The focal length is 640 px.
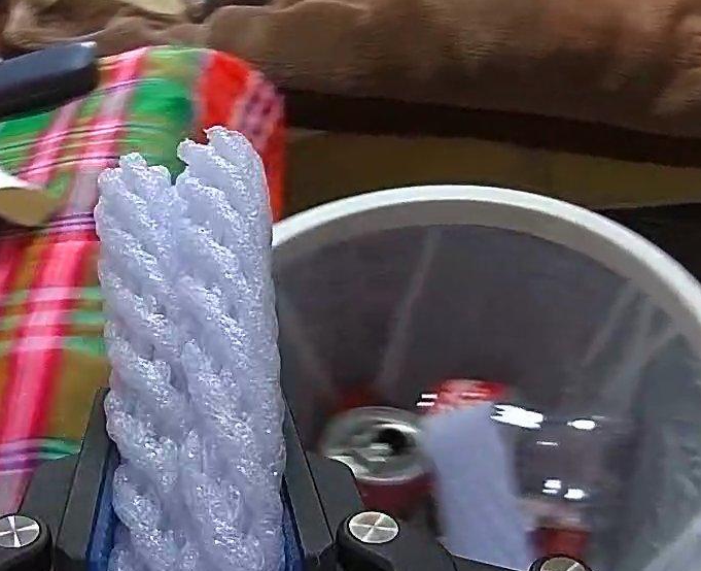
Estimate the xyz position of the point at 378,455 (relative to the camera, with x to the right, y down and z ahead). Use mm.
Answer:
(14, 69, 257)

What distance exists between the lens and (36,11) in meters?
0.773

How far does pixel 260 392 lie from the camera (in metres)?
0.090

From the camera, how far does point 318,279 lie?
29.8 cm

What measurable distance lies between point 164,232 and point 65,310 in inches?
6.55

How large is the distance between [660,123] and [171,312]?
0.668 m

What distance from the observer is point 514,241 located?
29.1 centimetres

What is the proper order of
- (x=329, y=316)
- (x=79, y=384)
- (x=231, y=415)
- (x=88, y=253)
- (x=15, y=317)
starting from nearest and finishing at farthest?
(x=231, y=415)
(x=79, y=384)
(x=15, y=317)
(x=88, y=253)
(x=329, y=316)

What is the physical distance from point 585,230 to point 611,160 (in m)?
0.448

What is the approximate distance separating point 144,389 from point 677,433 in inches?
9.17

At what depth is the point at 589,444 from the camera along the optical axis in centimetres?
29.7

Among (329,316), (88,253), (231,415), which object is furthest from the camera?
(329,316)

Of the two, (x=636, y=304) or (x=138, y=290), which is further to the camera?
(x=636, y=304)

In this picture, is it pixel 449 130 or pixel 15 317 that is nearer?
pixel 15 317

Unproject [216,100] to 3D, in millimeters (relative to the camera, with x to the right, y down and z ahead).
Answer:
(-102, -146, 478)

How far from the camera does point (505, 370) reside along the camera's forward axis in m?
0.318

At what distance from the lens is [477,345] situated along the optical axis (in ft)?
1.053

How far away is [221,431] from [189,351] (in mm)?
16

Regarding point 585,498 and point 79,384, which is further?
point 585,498

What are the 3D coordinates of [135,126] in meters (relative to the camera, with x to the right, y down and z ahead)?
(-0.132, -0.100, 0.371)

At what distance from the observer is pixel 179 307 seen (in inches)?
3.99

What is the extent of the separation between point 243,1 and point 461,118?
30.9 cm

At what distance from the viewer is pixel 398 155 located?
65.1cm
